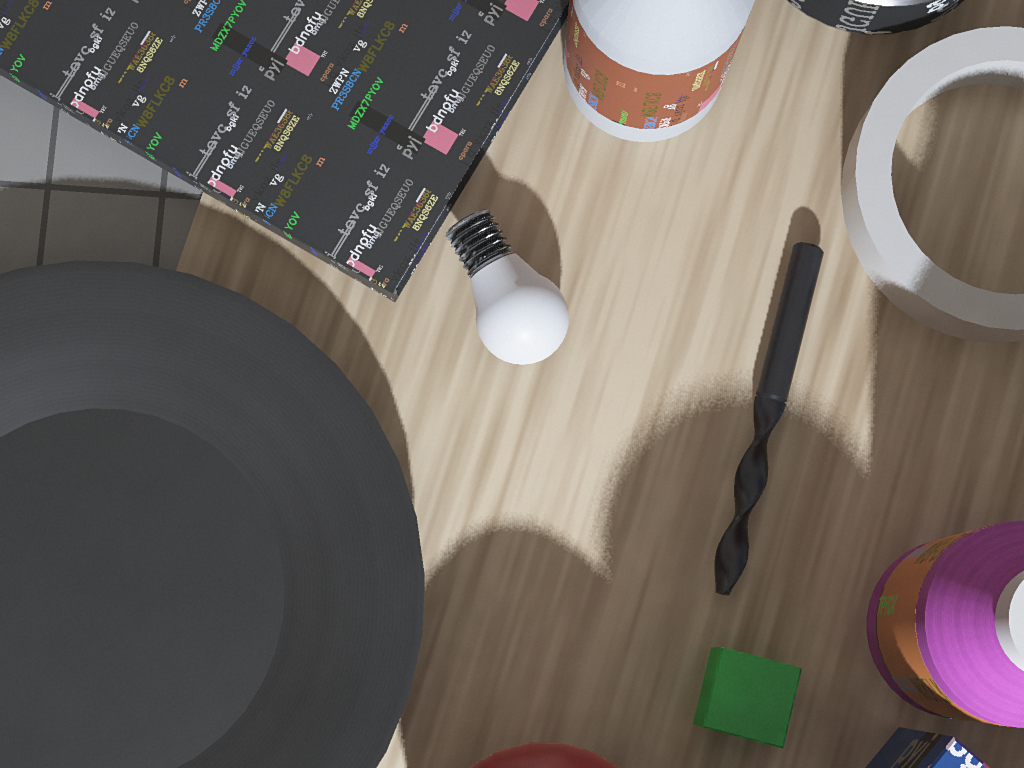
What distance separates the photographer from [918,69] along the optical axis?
57.3cm

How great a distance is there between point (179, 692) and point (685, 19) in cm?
25.7

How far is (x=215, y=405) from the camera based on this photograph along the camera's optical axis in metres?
0.571

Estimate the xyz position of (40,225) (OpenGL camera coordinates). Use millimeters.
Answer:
(-154, 52, -589)

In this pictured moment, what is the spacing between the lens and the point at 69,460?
22.55 inches

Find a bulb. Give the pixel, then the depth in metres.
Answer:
[508, 294], 0.557 metres

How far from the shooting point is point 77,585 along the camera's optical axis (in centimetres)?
56.7

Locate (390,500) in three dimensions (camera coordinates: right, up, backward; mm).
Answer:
(-38, -36, -556)

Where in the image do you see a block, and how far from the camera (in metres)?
(747, 696), 0.540 metres

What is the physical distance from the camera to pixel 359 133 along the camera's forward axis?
57.7cm

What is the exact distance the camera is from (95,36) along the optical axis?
0.582m

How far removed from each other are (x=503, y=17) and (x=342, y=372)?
12.7 cm

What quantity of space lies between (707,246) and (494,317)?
3.13 inches

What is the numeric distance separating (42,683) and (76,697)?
0.038 ft

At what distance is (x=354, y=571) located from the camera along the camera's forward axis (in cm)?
55.9

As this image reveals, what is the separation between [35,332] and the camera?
0.569 meters
